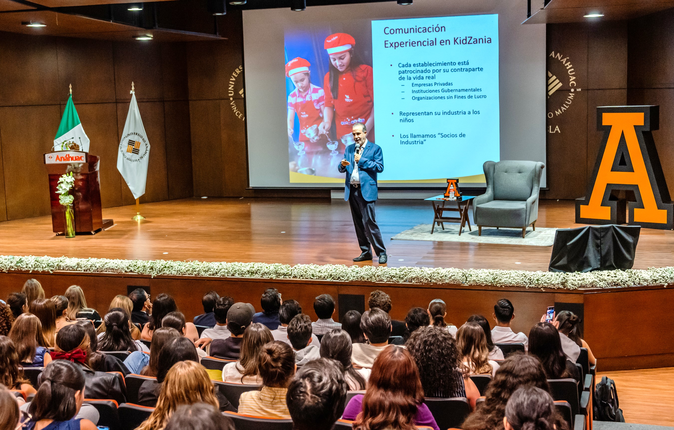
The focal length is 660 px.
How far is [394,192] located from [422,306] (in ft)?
17.8

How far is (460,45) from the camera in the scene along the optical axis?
33.6 ft

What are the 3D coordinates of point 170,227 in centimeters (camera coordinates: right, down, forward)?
(-220, 17, 878)

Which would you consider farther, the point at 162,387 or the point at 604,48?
the point at 604,48

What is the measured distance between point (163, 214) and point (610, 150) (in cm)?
636

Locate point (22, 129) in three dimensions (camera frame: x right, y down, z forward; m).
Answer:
(-4.61, -1.25, 9.71)

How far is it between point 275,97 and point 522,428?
9.93 metres

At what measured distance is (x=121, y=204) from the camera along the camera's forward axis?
11.1m

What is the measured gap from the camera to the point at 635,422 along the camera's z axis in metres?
4.49

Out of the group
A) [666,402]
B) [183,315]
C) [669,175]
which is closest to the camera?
[183,315]

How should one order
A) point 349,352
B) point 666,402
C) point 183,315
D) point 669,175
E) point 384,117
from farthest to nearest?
point 384,117 > point 669,175 > point 666,402 > point 183,315 > point 349,352

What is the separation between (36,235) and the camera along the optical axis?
8227 millimetres

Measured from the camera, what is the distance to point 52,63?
10.0m

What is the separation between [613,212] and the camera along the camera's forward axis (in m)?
7.46

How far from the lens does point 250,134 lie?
11.7 m

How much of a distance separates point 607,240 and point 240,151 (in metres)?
7.63

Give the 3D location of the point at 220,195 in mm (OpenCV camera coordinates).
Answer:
(-2142, -366, 12117)

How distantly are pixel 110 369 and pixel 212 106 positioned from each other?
8.87m

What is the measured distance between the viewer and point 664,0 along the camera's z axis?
7938mm

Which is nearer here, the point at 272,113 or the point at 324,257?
the point at 324,257

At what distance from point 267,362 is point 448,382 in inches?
30.9

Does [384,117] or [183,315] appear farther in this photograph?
[384,117]

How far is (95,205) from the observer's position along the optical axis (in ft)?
27.0
